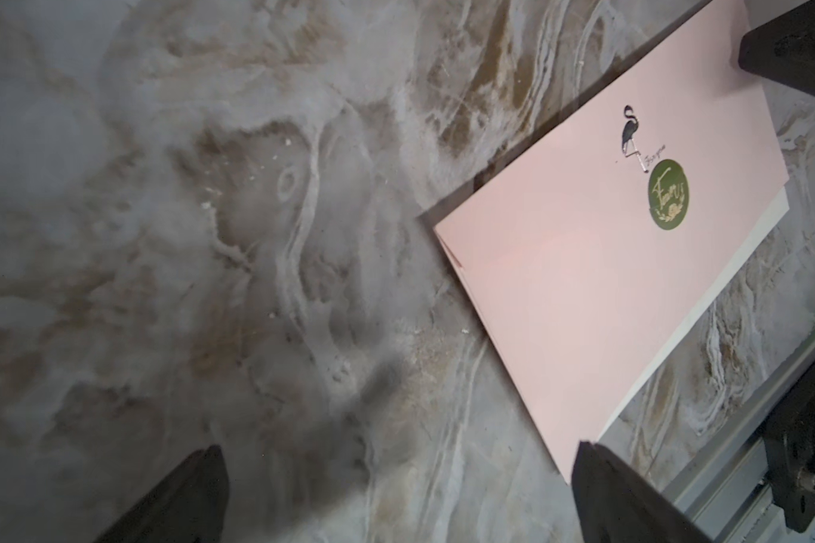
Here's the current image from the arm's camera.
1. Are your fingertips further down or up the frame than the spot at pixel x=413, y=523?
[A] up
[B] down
[A] up
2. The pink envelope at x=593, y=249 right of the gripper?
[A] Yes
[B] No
[A] Yes
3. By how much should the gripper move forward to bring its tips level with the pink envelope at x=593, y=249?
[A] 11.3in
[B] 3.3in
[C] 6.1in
[B] 3.3in
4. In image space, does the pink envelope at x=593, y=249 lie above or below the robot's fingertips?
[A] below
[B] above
[B] above
